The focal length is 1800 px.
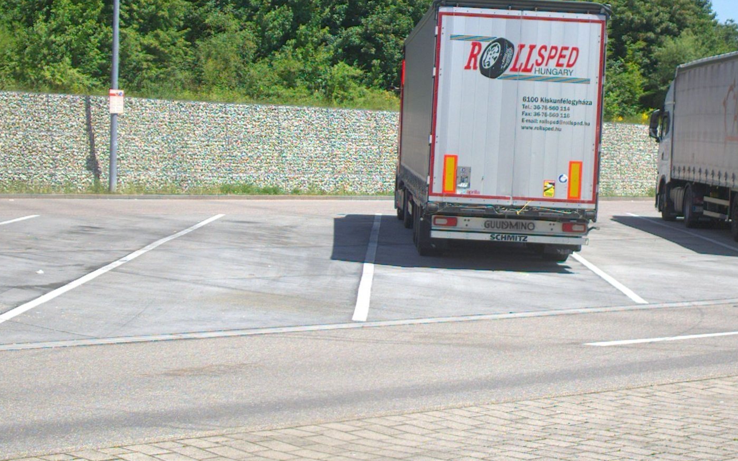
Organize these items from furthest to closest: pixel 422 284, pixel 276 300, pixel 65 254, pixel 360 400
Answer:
1. pixel 65 254
2. pixel 422 284
3. pixel 276 300
4. pixel 360 400

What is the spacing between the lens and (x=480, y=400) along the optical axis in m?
12.1

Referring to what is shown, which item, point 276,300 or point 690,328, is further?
point 276,300

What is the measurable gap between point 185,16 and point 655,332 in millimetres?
36926

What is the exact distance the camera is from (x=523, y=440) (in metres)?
9.57

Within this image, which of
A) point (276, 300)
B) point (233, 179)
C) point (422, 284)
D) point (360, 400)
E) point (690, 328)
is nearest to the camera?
point (360, 400)

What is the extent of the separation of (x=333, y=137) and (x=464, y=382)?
4132 centimetres

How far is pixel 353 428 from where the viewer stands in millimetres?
9731

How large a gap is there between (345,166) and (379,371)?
4063cm

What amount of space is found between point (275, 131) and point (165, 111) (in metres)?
4.02

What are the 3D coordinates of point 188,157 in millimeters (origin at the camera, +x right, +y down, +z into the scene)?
(-5045, -2039, 50379)

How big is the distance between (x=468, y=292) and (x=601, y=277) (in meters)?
4.02

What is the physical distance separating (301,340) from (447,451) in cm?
764

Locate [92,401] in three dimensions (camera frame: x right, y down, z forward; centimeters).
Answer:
(-181, 111, 1186)

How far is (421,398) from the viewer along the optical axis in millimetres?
12268

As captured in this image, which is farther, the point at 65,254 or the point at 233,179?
the point at 233,179

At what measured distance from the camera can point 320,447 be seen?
911 centimetres

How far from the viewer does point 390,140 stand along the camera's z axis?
5584cm

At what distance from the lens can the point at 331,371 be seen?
13.9 m

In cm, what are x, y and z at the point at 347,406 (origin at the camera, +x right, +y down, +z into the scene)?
(-14, 112, 1164)

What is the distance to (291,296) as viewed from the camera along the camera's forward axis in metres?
21.6

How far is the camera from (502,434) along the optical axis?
9.74m

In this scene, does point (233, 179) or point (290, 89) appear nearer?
point (233, 179)
